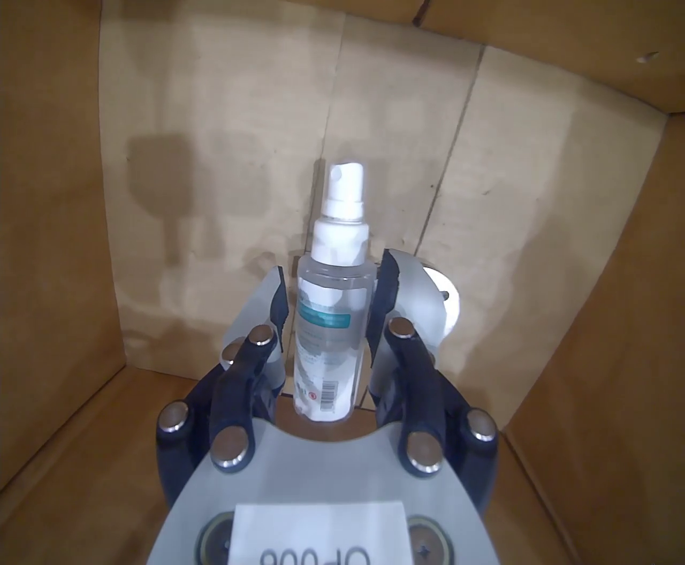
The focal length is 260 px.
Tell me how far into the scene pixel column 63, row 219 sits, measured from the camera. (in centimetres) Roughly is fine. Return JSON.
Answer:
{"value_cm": 12}
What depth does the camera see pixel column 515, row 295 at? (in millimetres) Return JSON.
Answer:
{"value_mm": 147}
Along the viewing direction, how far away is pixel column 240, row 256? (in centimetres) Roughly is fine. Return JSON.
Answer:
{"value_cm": 15}
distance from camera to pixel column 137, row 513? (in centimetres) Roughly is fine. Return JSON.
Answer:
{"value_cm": 10}
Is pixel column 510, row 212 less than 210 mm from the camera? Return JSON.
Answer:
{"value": true}
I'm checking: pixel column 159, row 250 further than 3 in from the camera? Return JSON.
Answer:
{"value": true}
